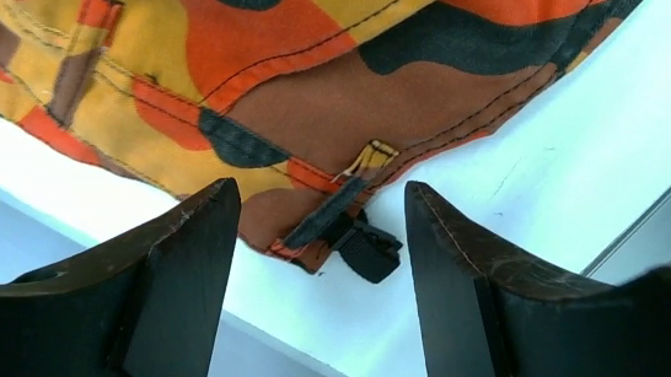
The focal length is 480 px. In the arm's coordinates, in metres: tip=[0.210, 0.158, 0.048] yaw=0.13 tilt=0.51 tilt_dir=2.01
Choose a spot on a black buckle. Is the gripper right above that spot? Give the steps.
Black buckle: pixel (365, 244)
Spot straight below the gripper: (334, 161)
Error right in the image ≈ 0.011 m
Error up in the image ≈ -0.037 m
Image right, in the arm's axes = (cos(yaw), sin(yaw)) = (cos(0.13), sin(0.13)) = (0.992, 0.130)
Image up, in the arm's axes = (-sin(yaw), cos(yaw)) = (-0.130, 0.992)
Move = error right × image right + error up × image up = 0.011 × (0.992, 0.130) + (-0.037) × (-0.130, 0.992) = (0.016, -0.035) m
Goal = tip + move = (0.210, 0.158) + (0.016, -0.035) = (0.226, 0.123) m
Length of the move = √(0.016² + (-0.035)²) = 0.038 m
Lined up (within 0.02 m)? 0.038 ≥ 0.02, so no
